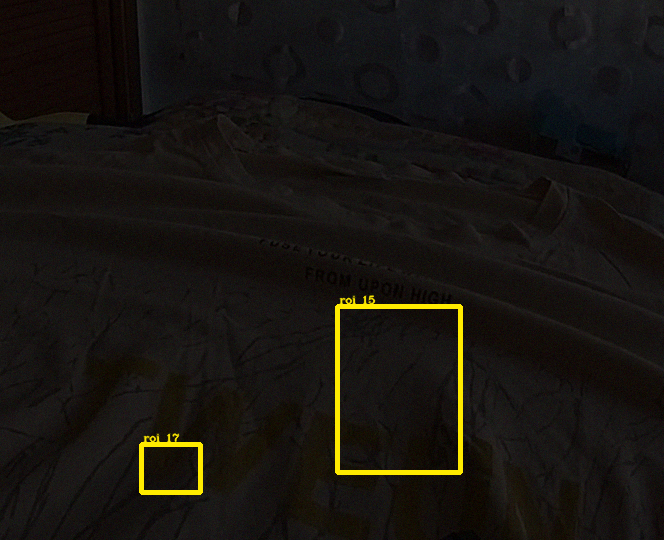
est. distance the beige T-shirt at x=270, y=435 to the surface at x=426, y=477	6.0 cm.
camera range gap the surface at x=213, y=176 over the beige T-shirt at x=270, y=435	18.2 cm.
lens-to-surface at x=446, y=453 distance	22.6 cm.
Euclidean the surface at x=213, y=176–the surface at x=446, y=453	25.2 cm.
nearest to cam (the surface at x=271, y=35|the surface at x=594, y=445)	The surface at x=594, y=445.
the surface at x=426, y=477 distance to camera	21.4 cm.
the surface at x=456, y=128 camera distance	210.3 cm.
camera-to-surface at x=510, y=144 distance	205.6 cm.
